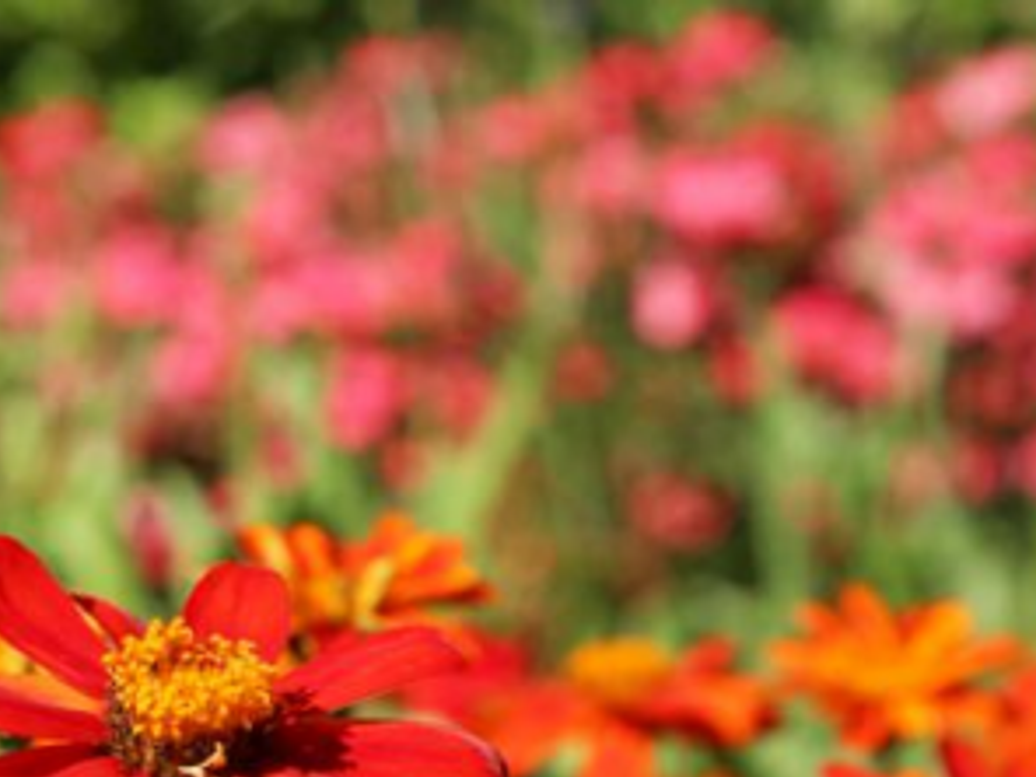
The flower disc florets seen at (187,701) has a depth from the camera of twelve inches.
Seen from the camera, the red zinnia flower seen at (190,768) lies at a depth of twelve inches.
